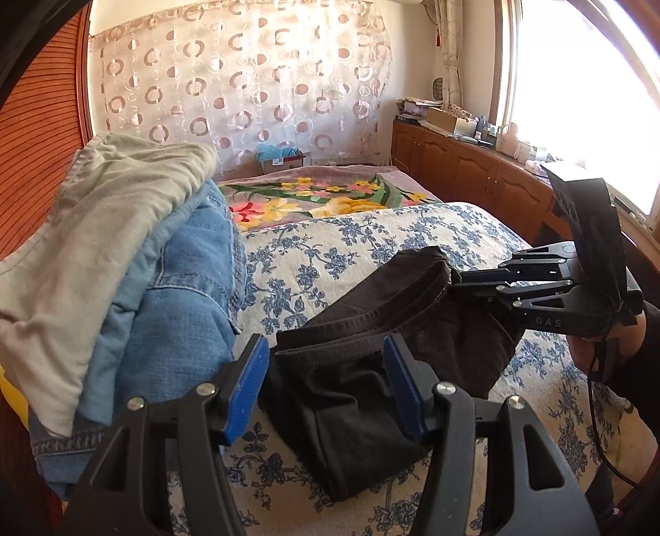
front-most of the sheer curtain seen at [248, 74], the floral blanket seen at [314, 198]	the floral blanket
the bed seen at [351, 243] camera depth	32.1 cm
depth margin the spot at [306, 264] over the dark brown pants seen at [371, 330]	10.1 cm
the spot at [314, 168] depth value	125.3 cm
